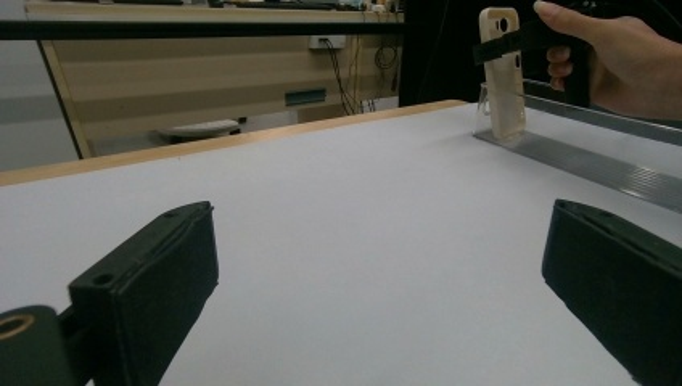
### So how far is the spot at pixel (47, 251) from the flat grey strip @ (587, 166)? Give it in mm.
They're about 521 mm apart.

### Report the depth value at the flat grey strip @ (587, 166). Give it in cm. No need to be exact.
40 cm, roughly.

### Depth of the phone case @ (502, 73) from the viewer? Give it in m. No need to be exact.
0.45 m from the camera.

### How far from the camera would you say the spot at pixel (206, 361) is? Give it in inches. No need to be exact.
That's 7 in.

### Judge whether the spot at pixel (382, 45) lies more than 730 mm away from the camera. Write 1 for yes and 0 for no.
1

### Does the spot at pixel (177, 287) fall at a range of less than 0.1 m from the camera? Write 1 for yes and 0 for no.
1

